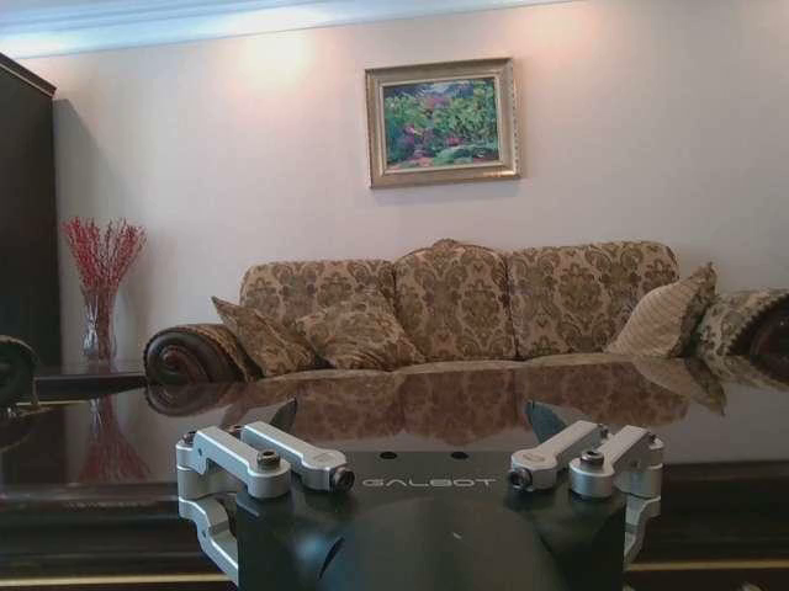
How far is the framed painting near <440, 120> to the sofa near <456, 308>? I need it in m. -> ~1.002 m
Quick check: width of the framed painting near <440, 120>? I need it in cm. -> Somewhere near 74.0 cm.
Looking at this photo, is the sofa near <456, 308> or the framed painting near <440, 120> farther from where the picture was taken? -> Looks like the framed painting.
